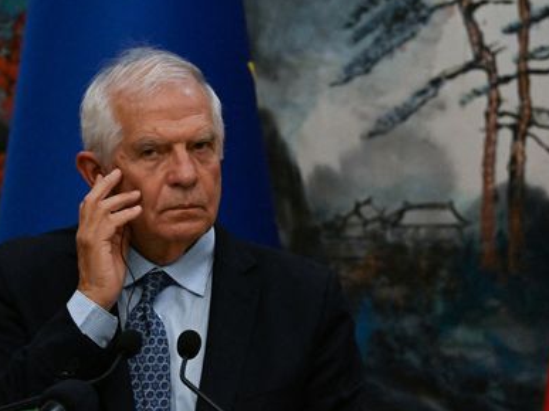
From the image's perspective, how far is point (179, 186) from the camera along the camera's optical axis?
5099 mm

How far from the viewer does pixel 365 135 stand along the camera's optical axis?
29.8 feet

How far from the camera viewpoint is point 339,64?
9.08 metres

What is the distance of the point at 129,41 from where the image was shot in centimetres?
752

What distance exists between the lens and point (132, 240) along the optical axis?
5417mm

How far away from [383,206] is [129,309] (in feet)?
12.4

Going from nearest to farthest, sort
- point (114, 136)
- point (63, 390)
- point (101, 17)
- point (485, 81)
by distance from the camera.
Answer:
point (63, 390) → point (114, 136) → point (101, 17) → point (485, 81)

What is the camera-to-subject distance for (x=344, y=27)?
9.08 meters

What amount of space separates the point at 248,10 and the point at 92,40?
1.57m

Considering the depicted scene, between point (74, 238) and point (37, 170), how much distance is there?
1.90 metres

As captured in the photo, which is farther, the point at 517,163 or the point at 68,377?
the point at 517,163

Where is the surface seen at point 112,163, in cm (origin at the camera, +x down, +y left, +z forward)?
(-7, 28, 523)

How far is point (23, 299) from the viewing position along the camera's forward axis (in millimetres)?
5396

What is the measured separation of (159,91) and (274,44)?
396 cm

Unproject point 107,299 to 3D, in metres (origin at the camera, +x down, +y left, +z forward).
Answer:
(0.16, 0.28, 4.91)

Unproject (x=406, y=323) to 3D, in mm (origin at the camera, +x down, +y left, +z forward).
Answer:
(363, -405, 9130)

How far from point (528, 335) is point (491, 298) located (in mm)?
160

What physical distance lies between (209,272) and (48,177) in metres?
2.09

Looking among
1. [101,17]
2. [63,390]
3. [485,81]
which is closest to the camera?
[63,390]

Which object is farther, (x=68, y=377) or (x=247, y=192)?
(x=247, y=192)

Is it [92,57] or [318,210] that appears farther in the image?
[318,210]

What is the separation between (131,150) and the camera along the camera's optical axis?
16.9 feet

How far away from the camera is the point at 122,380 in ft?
16.6
